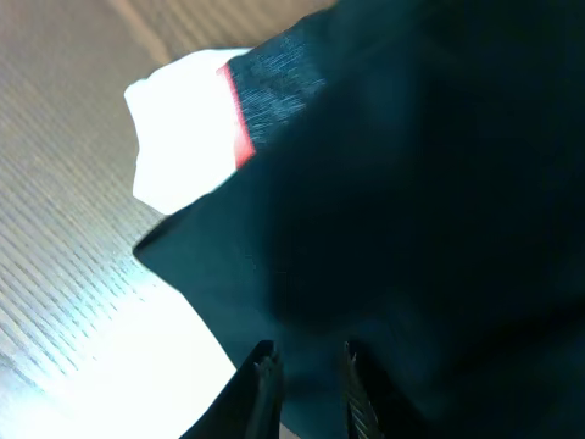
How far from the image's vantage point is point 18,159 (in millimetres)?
237

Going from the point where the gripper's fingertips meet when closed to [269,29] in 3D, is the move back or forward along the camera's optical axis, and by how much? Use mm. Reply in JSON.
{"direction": "forward", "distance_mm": 135}

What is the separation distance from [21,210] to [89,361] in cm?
9.8

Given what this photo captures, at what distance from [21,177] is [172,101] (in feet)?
0.34

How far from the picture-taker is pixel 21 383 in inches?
9.59

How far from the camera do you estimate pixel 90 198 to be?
0.24 m

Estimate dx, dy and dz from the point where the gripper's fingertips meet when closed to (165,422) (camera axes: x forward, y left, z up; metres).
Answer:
(0.149, 0.081, -0.090)

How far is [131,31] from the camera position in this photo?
0.23 m

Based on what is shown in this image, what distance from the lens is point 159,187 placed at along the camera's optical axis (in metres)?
0.23

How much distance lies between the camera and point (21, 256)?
24.0 centimetres

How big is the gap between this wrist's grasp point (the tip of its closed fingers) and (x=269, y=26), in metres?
0.20

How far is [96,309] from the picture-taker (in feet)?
0.79

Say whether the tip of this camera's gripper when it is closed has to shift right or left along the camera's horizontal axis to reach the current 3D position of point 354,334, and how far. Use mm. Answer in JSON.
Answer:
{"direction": "right", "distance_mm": 28}

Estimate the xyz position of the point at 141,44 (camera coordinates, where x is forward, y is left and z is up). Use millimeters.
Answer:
(231, 86, 101)

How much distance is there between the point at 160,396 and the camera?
24.3cm

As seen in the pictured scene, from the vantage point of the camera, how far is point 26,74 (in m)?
0.23

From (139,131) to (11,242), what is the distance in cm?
10.1

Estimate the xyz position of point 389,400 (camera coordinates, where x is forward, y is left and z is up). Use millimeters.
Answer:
(66, -16, -31)

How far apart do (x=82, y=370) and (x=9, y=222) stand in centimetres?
9.8

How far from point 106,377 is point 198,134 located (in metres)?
0.16

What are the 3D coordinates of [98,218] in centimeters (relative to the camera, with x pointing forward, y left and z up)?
(23.7, 11.4, 0.0)

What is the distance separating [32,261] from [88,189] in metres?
0.06
